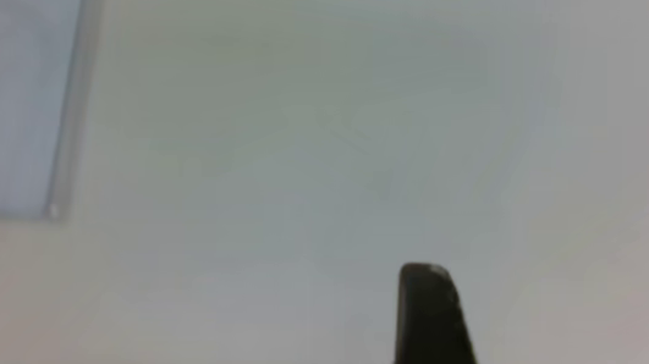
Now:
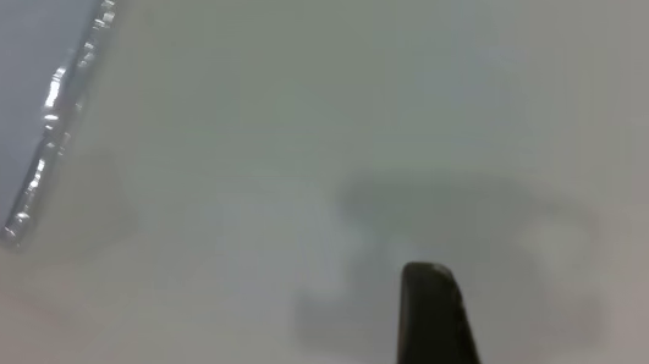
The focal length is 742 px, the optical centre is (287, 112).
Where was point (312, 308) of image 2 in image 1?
[284, 243]
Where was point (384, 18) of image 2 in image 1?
[305, 25]
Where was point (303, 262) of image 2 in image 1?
[271, 209]
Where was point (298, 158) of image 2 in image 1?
[256, 133]
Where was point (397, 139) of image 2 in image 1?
[329, 108]
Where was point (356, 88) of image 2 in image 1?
[292, 76]
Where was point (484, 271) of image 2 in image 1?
[412, 193]
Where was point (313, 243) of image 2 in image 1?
[277, 194]
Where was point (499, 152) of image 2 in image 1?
[406, 105]
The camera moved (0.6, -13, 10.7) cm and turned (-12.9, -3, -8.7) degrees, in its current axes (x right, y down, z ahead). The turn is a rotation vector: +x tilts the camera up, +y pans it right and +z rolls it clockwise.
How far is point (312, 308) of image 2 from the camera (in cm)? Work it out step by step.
Match in image 1: (284, 243)
Lens distortion: small
Corrected for the turn = (284, 243) rotated by (12.9, 3, 8.7) degrees = (316, 76)
Parallax in y = 76 - 308 = -232 px
Pixels from centre = 76 - 112 = -36 px
Depth = (focal length · move down - pixels from centre · move ahead) / parallax = (742 · (-13) - (-36) · 10.7) / (-232) = (-9646 - (-385.2)) / (-232) = -9260.8 / (-232) = 39.9 cm
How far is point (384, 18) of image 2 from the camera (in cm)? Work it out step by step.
Match in image 1: (305, 25)
Lens distortion: small
Corrected for the turn = (305, 25) rotated by (12.9, 3, 8.7) degrees = (373, -145)
Parallax in y = -145 - 18 = -163 px
Pixels from centre = -145 - 112 = -257 px
Depth = (focal length · move down - pixels from centre · move ahead) / parallax = (742 · (-13) - (-257) · 10.7) / (-163) = (-9646 - (-2749.9)) / (-163) = -6896.1 / (-163) = 42.3 cm
